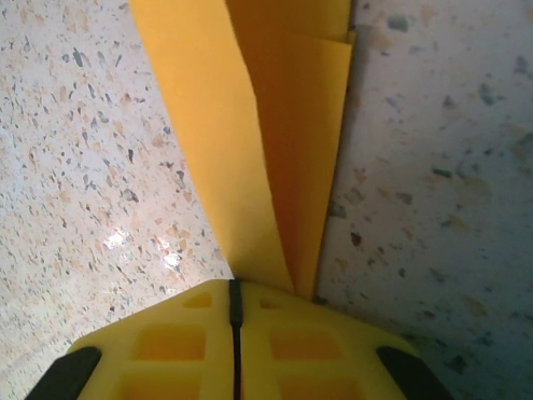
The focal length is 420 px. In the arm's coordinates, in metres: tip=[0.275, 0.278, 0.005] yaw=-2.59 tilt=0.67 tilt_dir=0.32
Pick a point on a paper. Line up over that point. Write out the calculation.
Paper: at (241, 12)
Going straight down, the gripper lands at: (242, 298)
Gap right in the image ≈ 0.005 m
Gap up in the image ≈ 0.060 m
Image right, in the arm's axes = (cos(yaw), sin(yaw)) = (cos(-2.59), sin(-2.59)) = (-0.852, -0.524)
Image up, in the arm's axes = (-sin(yaw), cos(yaw)) = (0.524, -0.852)
Move = gap right × image right + gap up × image up = 0.005 × (-0.852, -0.524) + 0.060 × (0.524, -0.852) = (0.027, -0.054) m
New position = tip + move = (0.275, 0.278) + (0.027, -0.054) = (0.302, 0.224) m
Length of the move = √(0.027² + (-0.054)²) = 0.060 m
Lined up before moving (within 0.02 m)? 0.060 ≥ 0.02, so no
